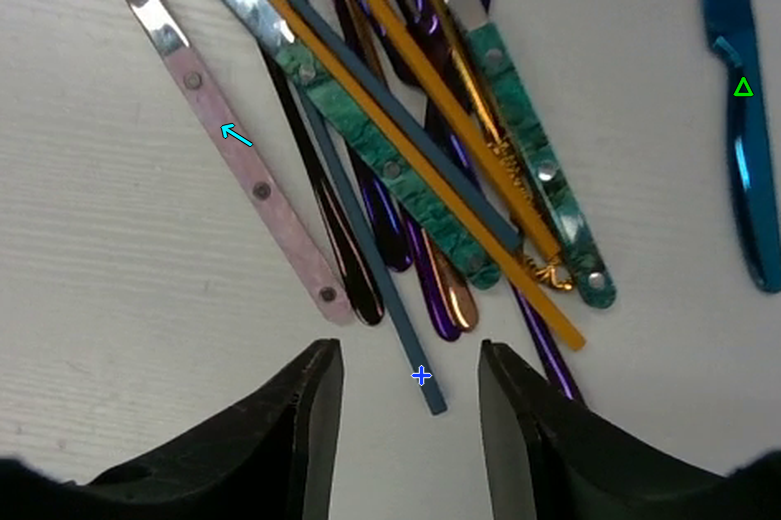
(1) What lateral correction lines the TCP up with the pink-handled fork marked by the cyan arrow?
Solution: 2.7 in left
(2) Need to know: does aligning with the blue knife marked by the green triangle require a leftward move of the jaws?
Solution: No
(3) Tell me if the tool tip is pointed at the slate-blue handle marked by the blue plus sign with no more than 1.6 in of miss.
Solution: No
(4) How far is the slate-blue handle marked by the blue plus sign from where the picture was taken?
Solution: ~10.0 in
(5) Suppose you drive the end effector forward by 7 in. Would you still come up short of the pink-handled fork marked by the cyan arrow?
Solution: No
